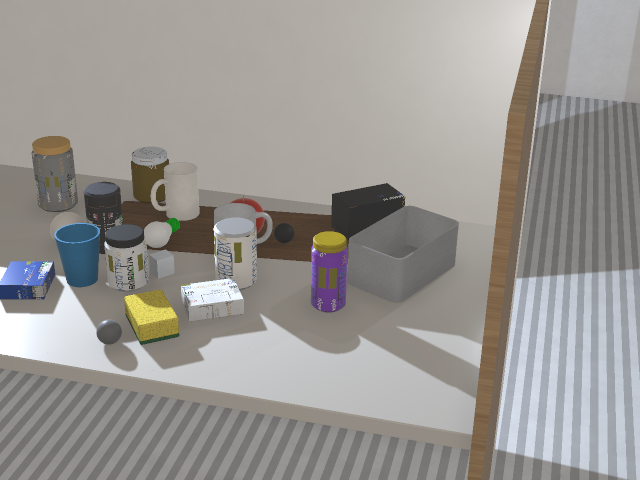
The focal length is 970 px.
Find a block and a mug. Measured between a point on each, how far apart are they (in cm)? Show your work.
Block: pixel (161, 264), depth ≈ 172.8 cm
Mug: pixel (179, 191), depth ≈ 191.3 cm
Offset across the image ≈ 14.0 cm
Depth offset = 191.3 - 172.8 = 18.5 cm
Total distance = √(offset across the image² + depth offset²) = √(14.0² + 18.5²) = 23.2 cm
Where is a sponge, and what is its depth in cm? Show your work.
Location: (151, 317)
Edge pixels: (129, 321), (174, 311)
Apparent span = √((174 - 129)² + (321 - 311)²) = 46 px
Actual span ≈ 7.6 cm
Distance = focal length · actual span / apparent span = 970 · 7.6 / 46 = 160.3 cm
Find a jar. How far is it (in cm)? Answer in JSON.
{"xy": [148, 173], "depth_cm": 197.5}
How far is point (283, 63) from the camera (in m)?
2.20
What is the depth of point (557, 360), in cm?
292.0
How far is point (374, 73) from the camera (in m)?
2.15
